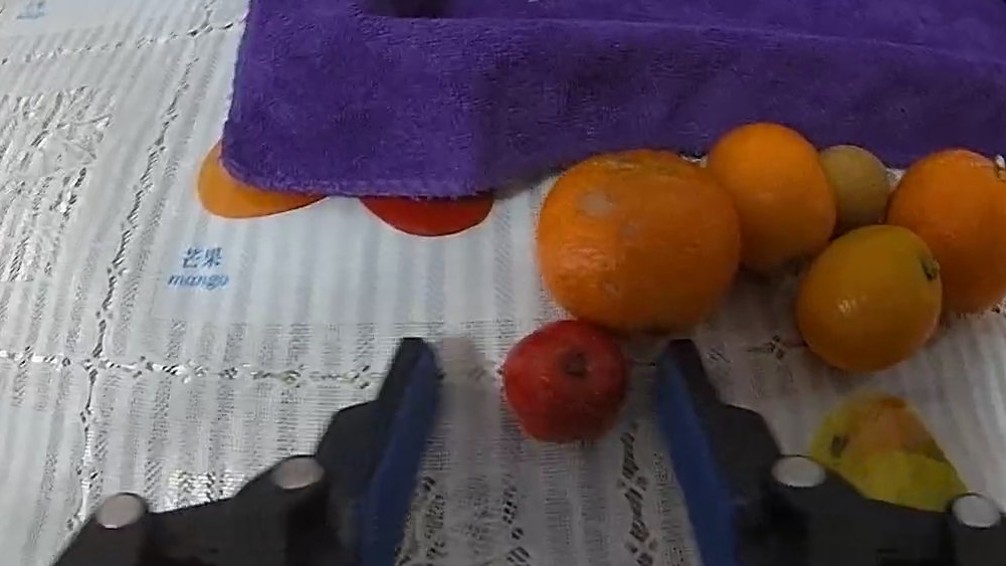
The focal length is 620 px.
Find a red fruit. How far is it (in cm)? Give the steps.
Position in the image: (567, 377)
Edges: (500, 381), (629, 381)
Size in pixels = 629 - 500 = 129 px
Actual size ≈ 2.4 cm
Depth = focal length * actual size / size in pixels = 620 * 2.4 / 129 = 11.5 cm
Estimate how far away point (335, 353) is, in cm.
12.5
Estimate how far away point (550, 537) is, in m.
0.107
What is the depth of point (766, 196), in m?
0.131
